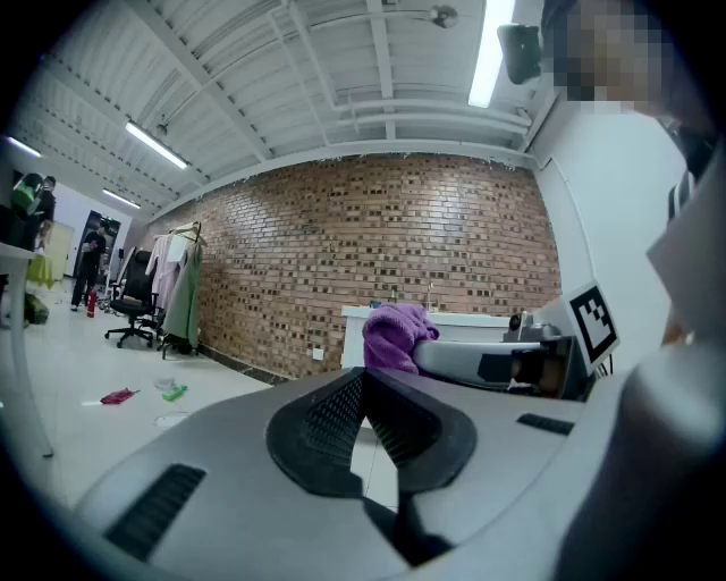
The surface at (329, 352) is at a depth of 1.33 m.
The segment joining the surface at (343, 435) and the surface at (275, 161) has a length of 2.80 m.
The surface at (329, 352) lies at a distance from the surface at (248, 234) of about 1.58 m.
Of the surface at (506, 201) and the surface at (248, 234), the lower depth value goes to the surface at (506, 201).
